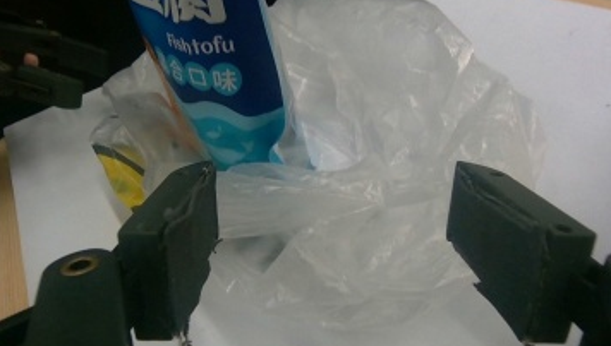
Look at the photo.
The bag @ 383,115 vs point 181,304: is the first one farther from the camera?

Yes

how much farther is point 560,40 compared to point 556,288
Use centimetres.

Around 24.5 centimetres

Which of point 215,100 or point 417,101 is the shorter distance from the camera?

Point 215,100

